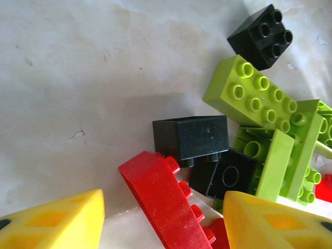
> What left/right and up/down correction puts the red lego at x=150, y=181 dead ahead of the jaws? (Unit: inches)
0.2 inches left; 0.3 inches up.
